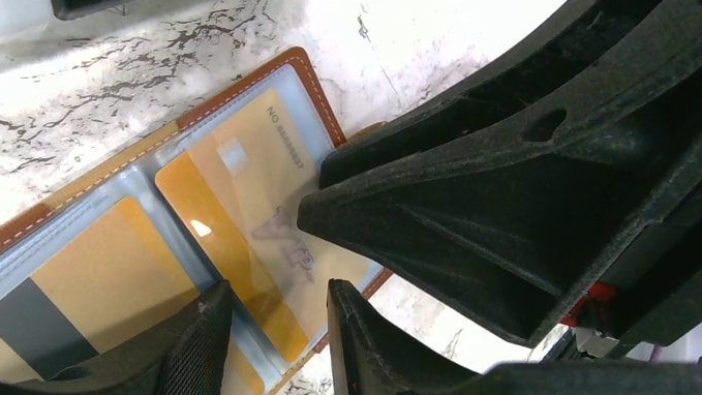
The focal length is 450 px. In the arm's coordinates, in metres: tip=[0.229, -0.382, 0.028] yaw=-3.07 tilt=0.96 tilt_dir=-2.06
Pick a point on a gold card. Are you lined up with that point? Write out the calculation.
Gold card: pixel (234, 185)
Where the gripper would land if it went straight down: (262, 283)
Offset right in the image ≈ -0.011 m
Offset up in the image ≈ 0.034 m
Image right, in the arm's axes = (cos(yaw), sin(yaw)) = (cos(-3.07), sin(-3.07)) = (-0.997, -0.072)
Image up, in the arm's axes = (-sin(yaw), cos(yaw)) = (0.072, -0.997)
Move = offset right * image right + offset up * image up = -0.011 * (-0.997, -0.072) + 0.034 * (0.072, -0.997) = (0.013, -0.033) m
New position = tip + move = (0.229, -0.382) + (0.013, -0.033) = (0.242, -0.415) m
Distance to move = sqrt(0.013^2 + (-0.033)^2) = 0.035 m
Lined up (within 0.02 m)? 0.035 >= 0.02, so no
